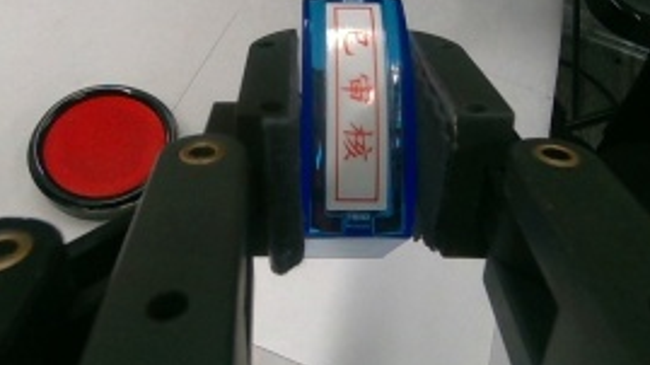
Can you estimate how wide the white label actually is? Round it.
1 cm.
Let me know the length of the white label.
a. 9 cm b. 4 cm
b
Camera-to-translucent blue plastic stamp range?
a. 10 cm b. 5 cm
a
